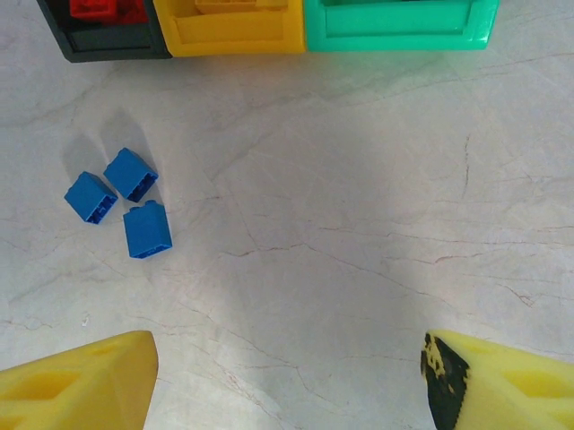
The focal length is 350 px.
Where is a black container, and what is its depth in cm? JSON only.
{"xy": [84, 42], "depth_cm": 32.3}
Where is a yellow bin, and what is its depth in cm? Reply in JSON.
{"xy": [198, 27], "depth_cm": 27.7}
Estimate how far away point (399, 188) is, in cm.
24.8
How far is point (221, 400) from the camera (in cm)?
25.5
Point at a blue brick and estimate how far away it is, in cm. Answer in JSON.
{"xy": [88, 196], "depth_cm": 31.2}
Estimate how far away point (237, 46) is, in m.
0.275
